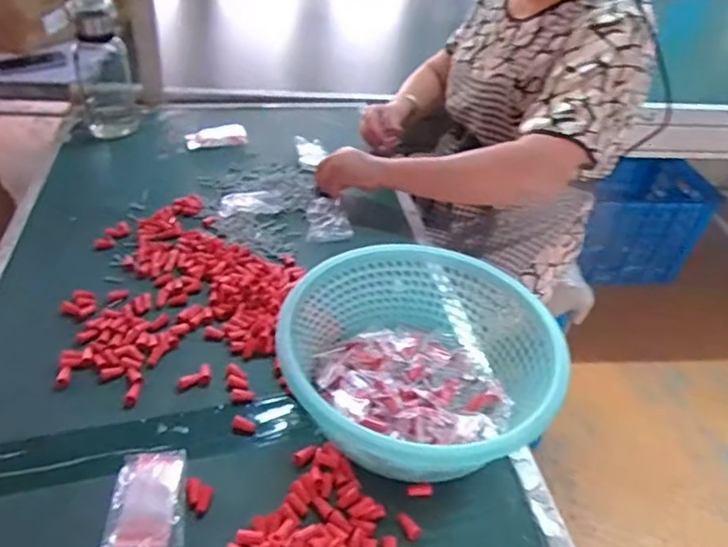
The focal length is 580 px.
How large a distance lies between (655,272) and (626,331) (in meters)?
0.23

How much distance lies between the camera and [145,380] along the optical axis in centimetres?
62.6

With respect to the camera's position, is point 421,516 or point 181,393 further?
point 181,393

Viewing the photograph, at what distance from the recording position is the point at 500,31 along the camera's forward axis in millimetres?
1007

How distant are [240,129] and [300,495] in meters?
0.75

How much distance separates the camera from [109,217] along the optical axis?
86.4 cm

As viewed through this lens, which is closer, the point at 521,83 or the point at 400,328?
the point at 400,328

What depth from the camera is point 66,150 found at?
100.2cm

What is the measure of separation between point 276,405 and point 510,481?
24.6cm

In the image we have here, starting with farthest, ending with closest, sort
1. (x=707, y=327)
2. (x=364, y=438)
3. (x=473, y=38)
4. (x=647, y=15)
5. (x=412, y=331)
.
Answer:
(x=707, y=327) → (x=473, y=38) → (x=647, y=15) → (x=412, y=331) → (x=364, y=438)

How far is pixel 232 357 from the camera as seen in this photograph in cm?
65.5

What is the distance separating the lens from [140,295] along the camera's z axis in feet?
2.33

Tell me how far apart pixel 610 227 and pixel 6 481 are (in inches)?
75.85

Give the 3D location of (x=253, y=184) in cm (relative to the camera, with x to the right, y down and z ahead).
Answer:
(-18.3, -14.6, 95.1)

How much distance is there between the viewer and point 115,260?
2.548ft

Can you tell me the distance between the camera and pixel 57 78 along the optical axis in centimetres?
138.5

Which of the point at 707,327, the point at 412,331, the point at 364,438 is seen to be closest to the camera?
the point at 364,438

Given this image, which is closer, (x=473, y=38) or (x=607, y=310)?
(x=473, y=38)

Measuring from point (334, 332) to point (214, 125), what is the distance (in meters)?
0.60

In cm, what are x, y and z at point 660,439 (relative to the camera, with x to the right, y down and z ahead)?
(81.9, 46.1, 167.0)

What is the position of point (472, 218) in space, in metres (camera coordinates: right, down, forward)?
(0.190, -0.096, 1.044)

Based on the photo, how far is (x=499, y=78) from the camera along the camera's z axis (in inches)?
37.45

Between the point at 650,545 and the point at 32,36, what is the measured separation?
1863 millimetres
